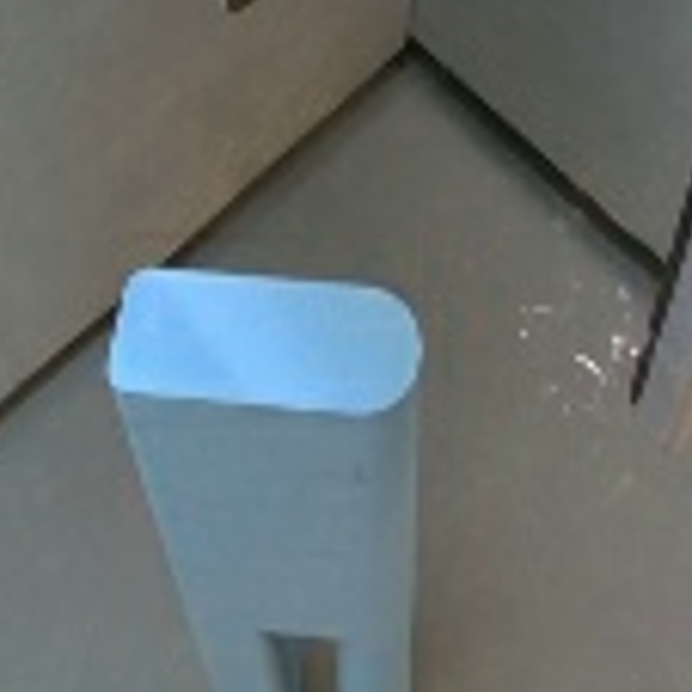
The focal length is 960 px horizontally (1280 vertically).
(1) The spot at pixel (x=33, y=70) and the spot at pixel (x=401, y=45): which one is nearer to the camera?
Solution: The spot at pixel (x=33, y=70)
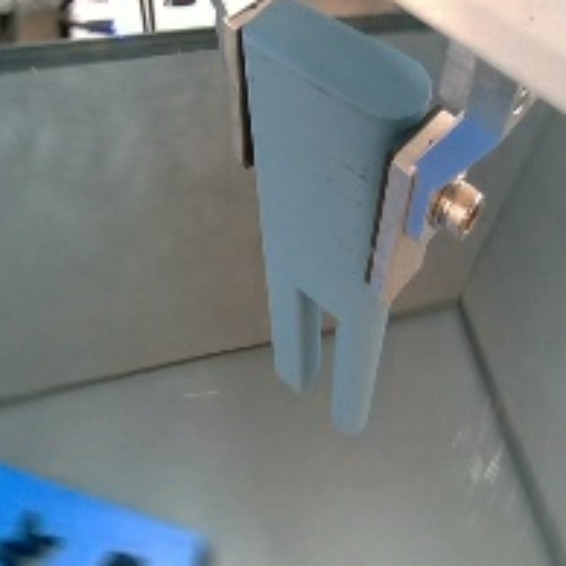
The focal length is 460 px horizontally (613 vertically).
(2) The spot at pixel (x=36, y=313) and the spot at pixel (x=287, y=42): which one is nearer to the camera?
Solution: The spot at pixel (x=287, y=42)
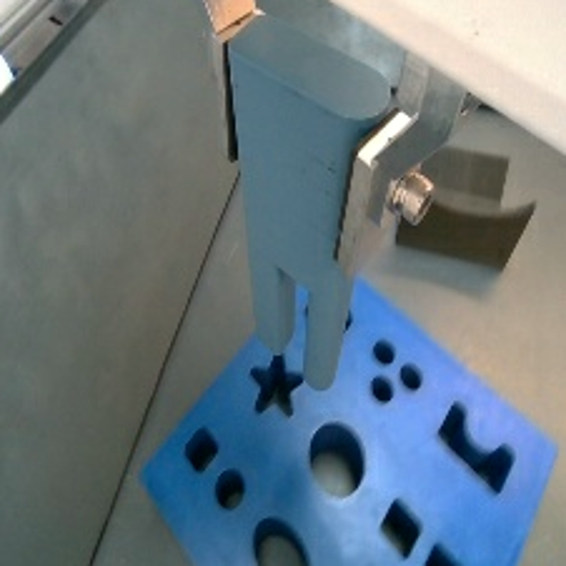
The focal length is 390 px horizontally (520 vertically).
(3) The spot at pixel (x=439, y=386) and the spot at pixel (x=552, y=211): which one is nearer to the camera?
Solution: The spot at pixel (x=439, y=386)
